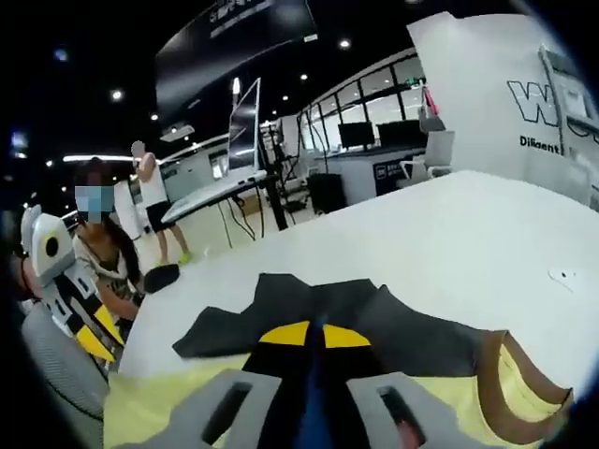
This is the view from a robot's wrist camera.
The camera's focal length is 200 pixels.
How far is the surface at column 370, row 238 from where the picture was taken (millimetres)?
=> 319 mm
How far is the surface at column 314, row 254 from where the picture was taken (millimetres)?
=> 313 mm
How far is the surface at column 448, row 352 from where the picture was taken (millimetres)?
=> 106 mm
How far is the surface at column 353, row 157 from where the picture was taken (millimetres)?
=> 1953 mm
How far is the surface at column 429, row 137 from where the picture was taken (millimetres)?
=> 1617 mm
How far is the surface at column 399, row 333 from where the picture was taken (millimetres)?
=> 139 mm
